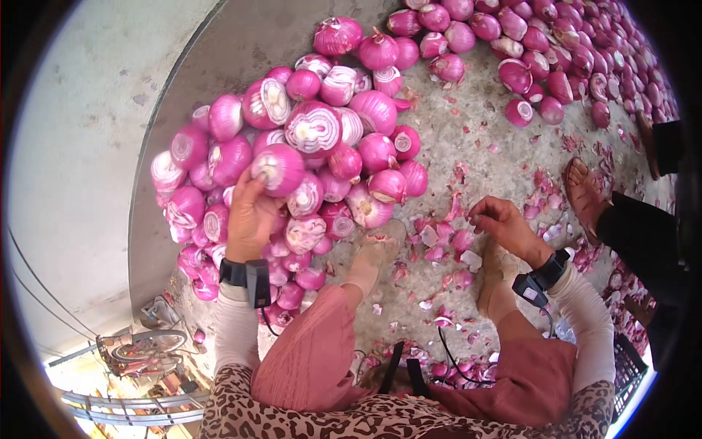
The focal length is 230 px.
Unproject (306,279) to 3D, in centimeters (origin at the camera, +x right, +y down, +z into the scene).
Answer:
(-11.6, 16.3, 53.9)

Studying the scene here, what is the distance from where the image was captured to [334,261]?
59.1cm

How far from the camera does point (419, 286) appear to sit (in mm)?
529

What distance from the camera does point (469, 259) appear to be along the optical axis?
0.472 metres

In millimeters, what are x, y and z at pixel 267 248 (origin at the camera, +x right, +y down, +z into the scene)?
(-189, 77, 472)

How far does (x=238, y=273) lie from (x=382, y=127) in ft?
1.181

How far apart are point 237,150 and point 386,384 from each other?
0.532 metres

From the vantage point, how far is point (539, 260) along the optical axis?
237 millimetres

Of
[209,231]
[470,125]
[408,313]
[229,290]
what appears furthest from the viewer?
[408,313]

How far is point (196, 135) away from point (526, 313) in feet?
2.957

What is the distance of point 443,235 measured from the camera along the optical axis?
463 millimetres

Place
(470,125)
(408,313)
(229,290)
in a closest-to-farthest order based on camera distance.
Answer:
1. (229,290)
2. (470,125)
3. (408,313)

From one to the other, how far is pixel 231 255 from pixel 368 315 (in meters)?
0.439

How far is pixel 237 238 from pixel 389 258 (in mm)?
331

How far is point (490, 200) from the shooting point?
0.304m

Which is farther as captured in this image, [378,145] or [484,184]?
[484,184]

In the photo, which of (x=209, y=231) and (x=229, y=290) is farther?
(x=209, y=231)

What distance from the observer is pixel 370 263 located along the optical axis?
1.601ft

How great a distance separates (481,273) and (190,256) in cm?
71.1

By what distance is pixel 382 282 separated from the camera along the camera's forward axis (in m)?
0.558

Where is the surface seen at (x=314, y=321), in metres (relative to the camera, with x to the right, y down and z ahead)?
(-0.048, 0.135, 0.257)

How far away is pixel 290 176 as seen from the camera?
296mm
